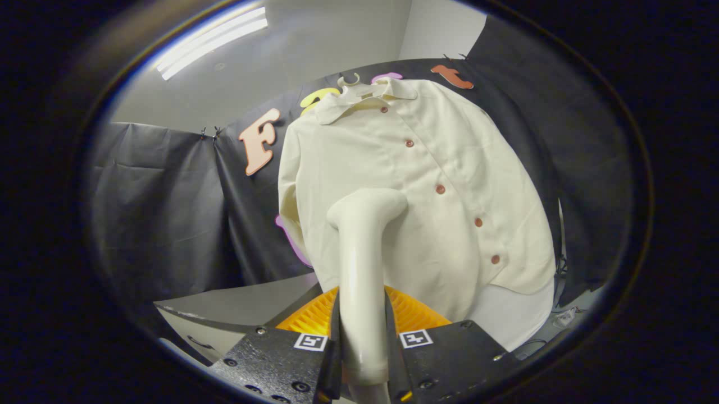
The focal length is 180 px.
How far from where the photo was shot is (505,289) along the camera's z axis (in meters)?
0.193

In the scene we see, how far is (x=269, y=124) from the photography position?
71.4cm

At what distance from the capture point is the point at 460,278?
215 millimetres

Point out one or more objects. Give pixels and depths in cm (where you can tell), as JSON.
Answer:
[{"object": "grey tabletop", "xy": [247, 303]}, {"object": "ceiling light", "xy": [210, 40]}, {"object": "white hanger", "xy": [353, 87]}, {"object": "cream button-up shirt", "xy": [415, 185], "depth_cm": 26.1}, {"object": "cream garment steamer", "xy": [362, 252], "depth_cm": 13.3}]

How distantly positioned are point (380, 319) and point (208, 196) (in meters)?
0.888

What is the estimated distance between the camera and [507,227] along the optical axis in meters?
0.220

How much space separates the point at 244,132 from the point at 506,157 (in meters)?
1.070

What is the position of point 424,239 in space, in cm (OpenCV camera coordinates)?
(8.4, 4.7, 23.9)

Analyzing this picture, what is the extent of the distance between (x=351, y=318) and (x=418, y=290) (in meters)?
0.151

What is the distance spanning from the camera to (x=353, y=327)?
9.0cm

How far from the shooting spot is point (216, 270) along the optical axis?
50.3 centimetres

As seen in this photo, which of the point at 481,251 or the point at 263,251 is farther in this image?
the point at 263,251

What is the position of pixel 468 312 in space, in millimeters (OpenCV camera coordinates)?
(158, 178, 199)

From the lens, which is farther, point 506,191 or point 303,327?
point 506,191

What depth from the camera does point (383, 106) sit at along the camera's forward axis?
0.304 metres

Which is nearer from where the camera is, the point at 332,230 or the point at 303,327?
the point at 303,327

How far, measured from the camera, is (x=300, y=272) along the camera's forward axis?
664 mm

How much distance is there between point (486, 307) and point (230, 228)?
88.2 cm
